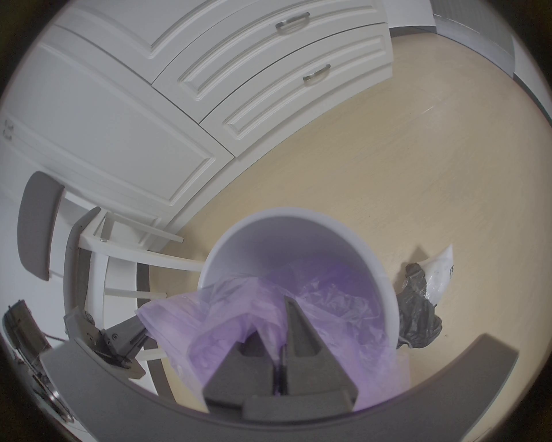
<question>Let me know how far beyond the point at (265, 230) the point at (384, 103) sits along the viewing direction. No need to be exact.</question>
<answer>Roughly 0.19 m.</answer>
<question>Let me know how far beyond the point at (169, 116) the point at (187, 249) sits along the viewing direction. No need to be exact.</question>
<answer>Roughly 0.33 m.</answer>
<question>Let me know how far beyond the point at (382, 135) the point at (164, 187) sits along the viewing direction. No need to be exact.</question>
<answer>Roughly 0.13 m.</answer>
